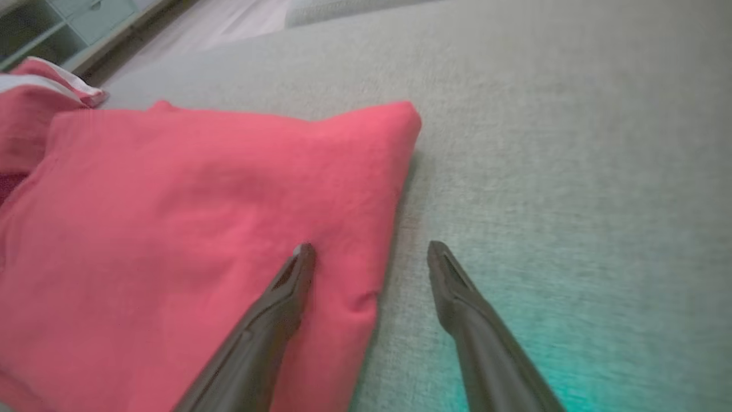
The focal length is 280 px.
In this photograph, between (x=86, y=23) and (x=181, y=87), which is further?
(x=86, y=23)

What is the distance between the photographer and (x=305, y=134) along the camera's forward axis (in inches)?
4.62

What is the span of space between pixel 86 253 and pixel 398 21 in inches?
9.60

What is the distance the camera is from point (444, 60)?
0.166m

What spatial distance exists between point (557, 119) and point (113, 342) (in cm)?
20.1

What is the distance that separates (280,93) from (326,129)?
0.110m

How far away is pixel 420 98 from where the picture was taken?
0.499ft

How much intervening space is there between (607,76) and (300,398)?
7.26 inches

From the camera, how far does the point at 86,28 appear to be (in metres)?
1.510

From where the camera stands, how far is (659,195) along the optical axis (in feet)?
0.306

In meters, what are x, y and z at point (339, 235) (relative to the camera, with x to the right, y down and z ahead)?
(-0.010, 0.002, 0.102)

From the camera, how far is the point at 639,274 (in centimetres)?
8.5

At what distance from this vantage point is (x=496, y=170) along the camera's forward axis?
0.379ft

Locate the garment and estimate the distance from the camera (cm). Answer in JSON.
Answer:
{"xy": [189, 201], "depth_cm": 11.2}

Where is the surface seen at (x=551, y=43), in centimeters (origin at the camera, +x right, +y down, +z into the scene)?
(10.0, -10.1, 14.9)

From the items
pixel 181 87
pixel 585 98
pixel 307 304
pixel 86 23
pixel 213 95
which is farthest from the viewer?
pixel 86 23

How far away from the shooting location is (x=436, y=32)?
18.8cm

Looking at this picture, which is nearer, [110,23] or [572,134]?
[572,134]
